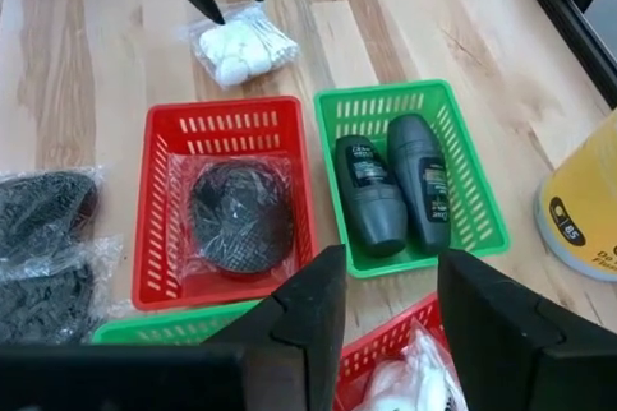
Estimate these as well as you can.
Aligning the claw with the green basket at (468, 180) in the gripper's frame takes 3.1in to the right and 2.0in down.
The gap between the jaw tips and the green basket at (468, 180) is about 8.9in.
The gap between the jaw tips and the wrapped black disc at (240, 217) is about 8.5in.
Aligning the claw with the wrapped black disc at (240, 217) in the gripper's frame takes 3.7in to the left and 2.8in down.
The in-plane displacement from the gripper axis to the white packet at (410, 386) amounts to 0.7in to the right and 4.4in down.
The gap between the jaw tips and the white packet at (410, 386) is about 5.1in.
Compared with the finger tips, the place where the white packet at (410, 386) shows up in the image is lower.
